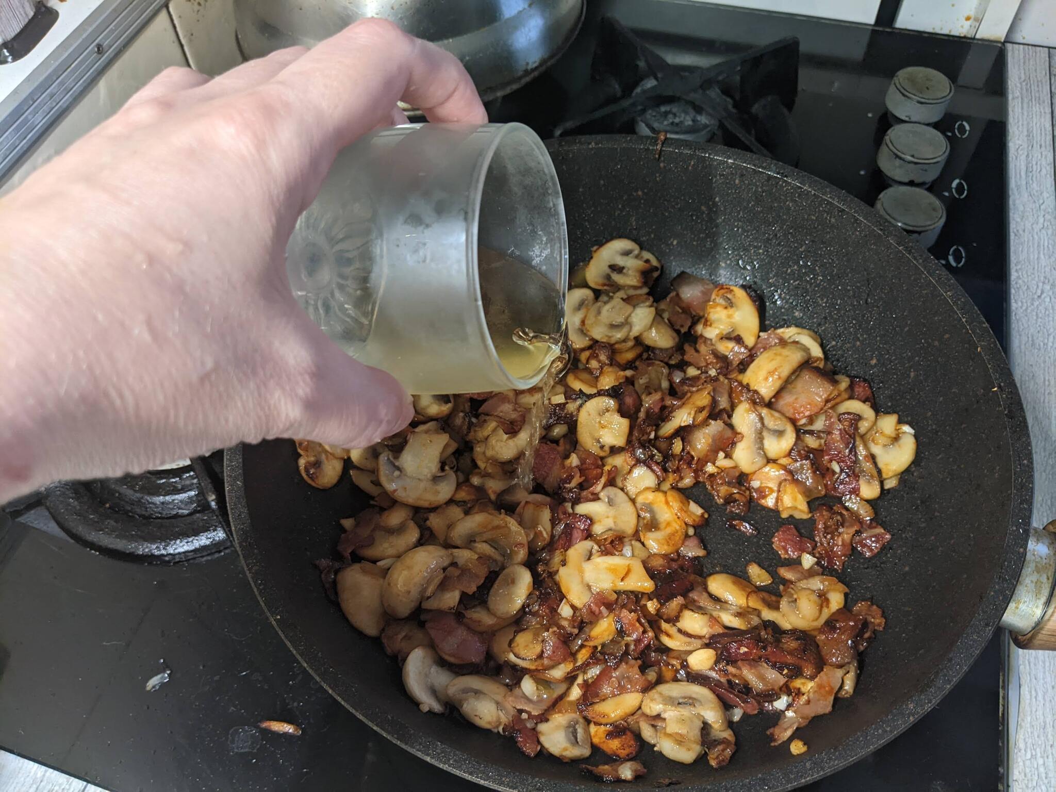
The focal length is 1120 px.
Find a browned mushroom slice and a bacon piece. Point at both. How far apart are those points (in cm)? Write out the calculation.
Browned mushroom slice: pixel (418, 471), depth ≈ 46.1 cm
Bacon piece: pixel (771, 649), depth ≈ 43.3 cm
Gap across the image ≈ 15.5 cm
Depth gap = 46.1 - 43.3 = 2.8 cm
Total distance = √(gap across the image² + depth gap²) = √(15.5² + 2.8²) = 15.8 cm
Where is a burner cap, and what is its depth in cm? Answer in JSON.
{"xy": [141, 515], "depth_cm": 45.8}
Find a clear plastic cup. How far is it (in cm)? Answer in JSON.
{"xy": [438, 254], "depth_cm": 32.9}
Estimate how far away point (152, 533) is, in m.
0.453
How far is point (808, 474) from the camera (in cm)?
48.5
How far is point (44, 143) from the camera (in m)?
0.425
